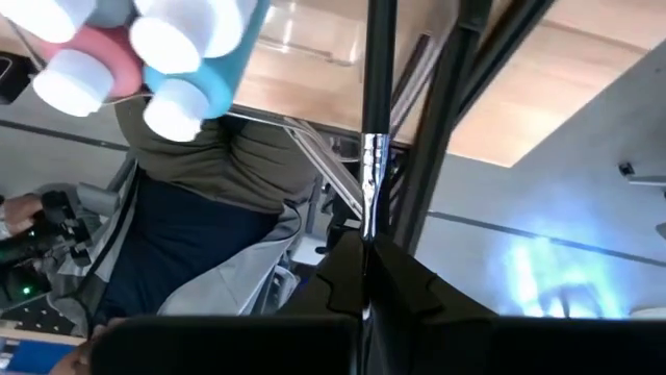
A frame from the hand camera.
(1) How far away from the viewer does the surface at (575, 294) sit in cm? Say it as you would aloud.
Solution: three hundred thirty centimetres
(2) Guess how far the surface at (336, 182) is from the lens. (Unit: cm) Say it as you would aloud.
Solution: thirty-eight centimetres
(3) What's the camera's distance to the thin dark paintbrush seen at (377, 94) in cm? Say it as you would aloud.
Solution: nine centimetres
